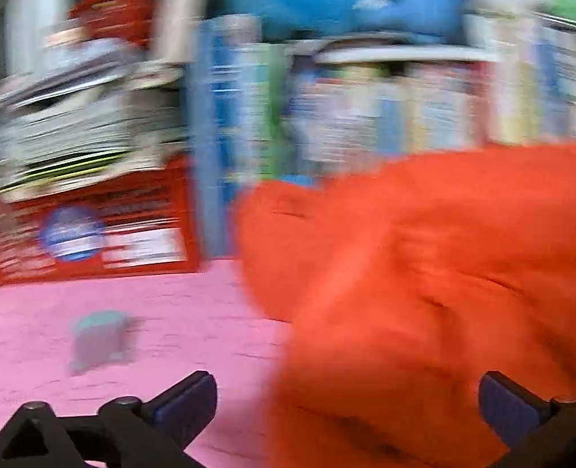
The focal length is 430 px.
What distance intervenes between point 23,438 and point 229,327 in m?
0.290

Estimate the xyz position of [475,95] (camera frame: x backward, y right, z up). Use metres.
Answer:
(-0.452, 0.216, 0.171)

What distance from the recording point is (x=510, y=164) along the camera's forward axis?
0.206 meters

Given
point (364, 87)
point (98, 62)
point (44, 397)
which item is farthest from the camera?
point (364, 87)

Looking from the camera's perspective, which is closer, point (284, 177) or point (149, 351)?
point (149, 351)

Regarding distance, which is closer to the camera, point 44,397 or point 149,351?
point 44,397

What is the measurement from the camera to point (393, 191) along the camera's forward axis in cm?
22.2

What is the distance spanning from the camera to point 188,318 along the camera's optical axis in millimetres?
386

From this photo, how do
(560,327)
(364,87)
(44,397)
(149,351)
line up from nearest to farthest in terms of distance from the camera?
(560,327) < (44,397) < (149,351) < (364,87)

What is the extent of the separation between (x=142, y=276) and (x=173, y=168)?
14.1 cm

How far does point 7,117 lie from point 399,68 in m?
0.496

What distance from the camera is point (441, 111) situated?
471mm

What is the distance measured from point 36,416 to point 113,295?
407mm

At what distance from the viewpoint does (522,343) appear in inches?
6.77

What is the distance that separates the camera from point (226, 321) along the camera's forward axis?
373 millimetres

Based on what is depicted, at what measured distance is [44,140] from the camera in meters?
0.427

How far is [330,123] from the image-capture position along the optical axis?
48.3 centimetres

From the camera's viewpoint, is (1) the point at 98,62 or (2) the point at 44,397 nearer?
(2) the point at 44,397

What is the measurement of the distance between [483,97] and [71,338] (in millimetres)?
498

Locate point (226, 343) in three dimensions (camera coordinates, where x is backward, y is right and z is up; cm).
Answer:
(-33.6, -5.1, -8.7)

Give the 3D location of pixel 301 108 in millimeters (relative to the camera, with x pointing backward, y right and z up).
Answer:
(-476, 13, 144)

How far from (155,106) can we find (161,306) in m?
0.220

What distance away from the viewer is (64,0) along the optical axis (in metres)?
0.635
